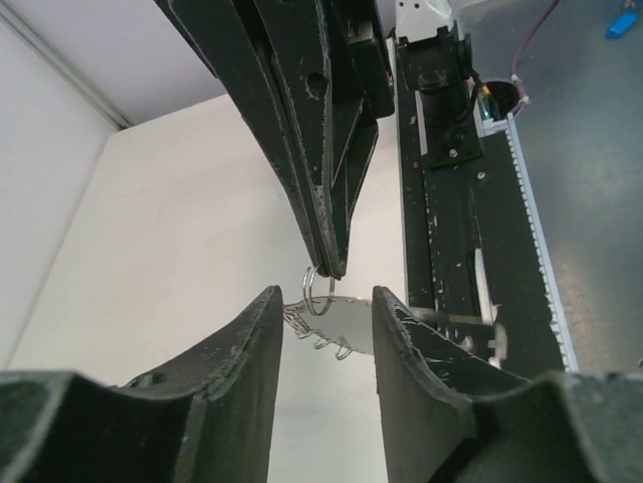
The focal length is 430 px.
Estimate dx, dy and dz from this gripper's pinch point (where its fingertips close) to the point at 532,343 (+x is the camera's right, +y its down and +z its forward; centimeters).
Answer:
(21.2, 8.5, 27.9)

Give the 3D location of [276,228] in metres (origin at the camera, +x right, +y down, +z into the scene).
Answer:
(-0.068, -0.019, 0.664)

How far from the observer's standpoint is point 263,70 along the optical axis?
155 mm

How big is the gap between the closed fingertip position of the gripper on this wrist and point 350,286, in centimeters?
41.4

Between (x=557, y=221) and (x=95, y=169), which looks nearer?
(x=557, y=221)

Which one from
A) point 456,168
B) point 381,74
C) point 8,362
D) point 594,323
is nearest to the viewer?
point 381,74

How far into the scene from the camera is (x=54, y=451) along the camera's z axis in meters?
0.03

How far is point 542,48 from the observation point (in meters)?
0.63

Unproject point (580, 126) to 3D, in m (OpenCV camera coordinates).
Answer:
(0.327, -0.145, 0.535)

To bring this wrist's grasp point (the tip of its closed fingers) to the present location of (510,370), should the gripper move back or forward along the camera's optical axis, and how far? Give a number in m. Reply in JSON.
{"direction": "forward", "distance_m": 0.275}

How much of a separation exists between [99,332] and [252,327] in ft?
2.30

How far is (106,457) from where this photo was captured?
1.57 inches

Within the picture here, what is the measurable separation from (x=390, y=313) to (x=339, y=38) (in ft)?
0.36

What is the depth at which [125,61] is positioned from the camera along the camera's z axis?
0.95 metres

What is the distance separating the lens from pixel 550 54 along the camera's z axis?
0.62m

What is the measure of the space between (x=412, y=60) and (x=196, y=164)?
1.569 ft

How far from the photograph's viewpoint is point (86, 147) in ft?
3.26

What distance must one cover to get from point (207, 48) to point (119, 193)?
2.752ft

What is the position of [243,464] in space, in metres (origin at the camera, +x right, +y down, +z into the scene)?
(-0.015, 0.042, 0.081)

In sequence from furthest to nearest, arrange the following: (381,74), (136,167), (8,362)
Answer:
(136,167) > (8,362) > (381,74)

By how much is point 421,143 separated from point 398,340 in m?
0.57

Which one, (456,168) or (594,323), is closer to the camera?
(594,323)

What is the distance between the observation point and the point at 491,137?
0.58 m

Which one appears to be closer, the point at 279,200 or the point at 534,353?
the point at 534,353

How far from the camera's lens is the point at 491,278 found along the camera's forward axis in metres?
0.48

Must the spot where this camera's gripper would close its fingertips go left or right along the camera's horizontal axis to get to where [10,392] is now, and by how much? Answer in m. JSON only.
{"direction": "left", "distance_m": 0.026}

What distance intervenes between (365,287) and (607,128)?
356 mm
